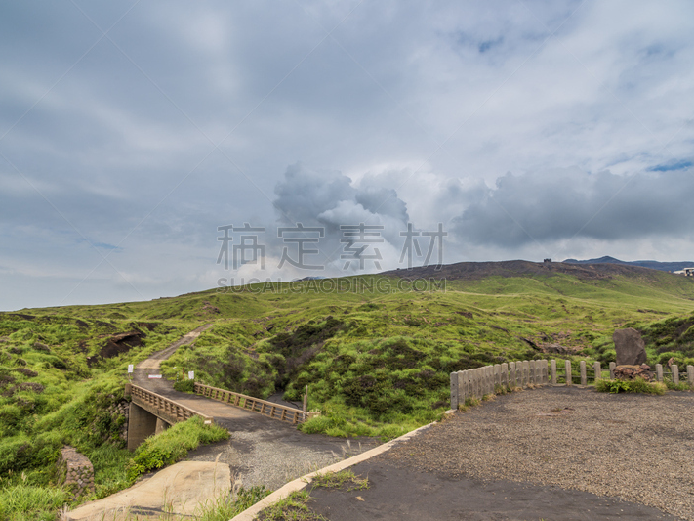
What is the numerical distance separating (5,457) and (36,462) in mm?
1603

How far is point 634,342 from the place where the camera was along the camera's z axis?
2075cm

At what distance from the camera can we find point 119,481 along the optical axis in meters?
11.6

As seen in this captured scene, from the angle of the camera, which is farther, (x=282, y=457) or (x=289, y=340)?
(x=289, y=340)

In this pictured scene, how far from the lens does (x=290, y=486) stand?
23.0 feet

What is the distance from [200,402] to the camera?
2552 centimetres

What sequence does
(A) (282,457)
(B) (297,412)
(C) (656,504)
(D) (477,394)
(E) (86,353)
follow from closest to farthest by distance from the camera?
(C) (656,504), (A) (282,457), (D) (477,394), (B) (297,412), (E) (86,353)

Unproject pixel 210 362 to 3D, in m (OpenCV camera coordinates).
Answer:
(-14.80, 11.06, 40.61)

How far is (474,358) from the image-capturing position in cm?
3473

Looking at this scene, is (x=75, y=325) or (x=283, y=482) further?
(x=75, y=325)

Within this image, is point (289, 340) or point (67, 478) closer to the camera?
point (67, 478)

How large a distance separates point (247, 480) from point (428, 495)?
6389 millimetres

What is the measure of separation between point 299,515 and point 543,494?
4.49 meters

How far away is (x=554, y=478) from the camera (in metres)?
7.89

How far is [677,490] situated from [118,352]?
5611cm

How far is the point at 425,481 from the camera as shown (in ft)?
25.8

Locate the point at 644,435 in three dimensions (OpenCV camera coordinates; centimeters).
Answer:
(805, 476, 1071)

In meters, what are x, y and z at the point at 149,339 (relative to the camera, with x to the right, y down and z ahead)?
(-30.07, 12.17, 56.87)

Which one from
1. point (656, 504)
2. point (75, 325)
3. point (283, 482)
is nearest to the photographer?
point (656, 504)

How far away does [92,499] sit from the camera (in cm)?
1060

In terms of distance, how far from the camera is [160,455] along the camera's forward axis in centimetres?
1320

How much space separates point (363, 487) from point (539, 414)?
9.01 m

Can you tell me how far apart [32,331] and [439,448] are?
5666cm
